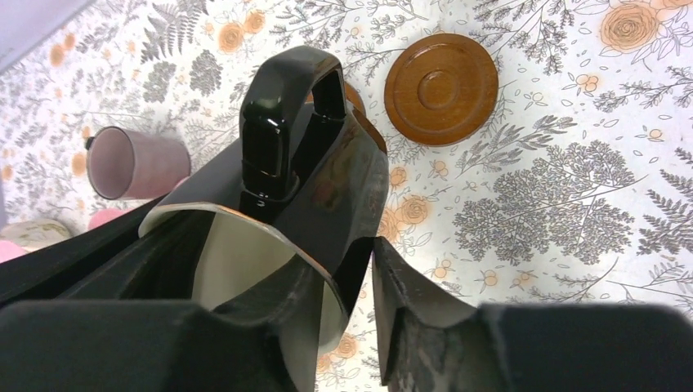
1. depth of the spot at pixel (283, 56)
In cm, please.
roughly 9.9 centimeters
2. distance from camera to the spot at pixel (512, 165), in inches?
roughly 12.9 inches
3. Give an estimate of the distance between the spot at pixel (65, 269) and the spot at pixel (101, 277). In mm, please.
roughly 10 millimeters
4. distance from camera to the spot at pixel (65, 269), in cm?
roughly 10.1 centimeters
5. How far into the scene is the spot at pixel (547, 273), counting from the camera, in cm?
roughly 31.6 centimeters
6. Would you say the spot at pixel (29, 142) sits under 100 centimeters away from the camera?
yes
